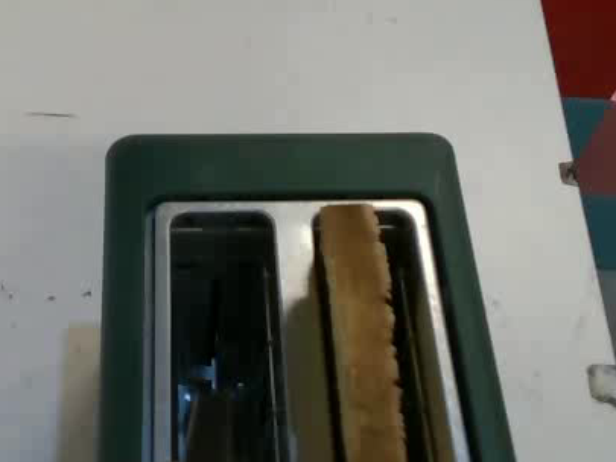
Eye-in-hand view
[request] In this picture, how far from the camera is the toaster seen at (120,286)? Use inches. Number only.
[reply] 11.4
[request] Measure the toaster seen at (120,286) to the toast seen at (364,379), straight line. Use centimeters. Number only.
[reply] 10.0
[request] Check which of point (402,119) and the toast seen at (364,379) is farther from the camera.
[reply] point (402,119)
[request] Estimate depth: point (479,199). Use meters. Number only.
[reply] 0.521
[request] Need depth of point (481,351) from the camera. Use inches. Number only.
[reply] 11.5
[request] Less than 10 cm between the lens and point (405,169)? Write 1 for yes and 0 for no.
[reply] 0
